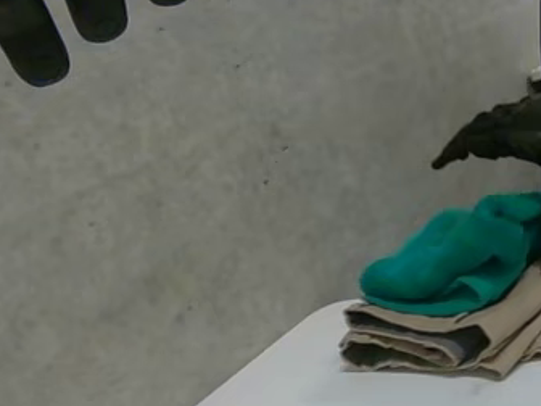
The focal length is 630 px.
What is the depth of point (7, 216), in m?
0.686
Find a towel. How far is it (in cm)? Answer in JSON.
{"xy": [487, 342], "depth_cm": 56.3}
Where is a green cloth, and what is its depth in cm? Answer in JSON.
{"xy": [469, 256], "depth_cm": 56.3}
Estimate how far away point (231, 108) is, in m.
0.932
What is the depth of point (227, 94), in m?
0.931
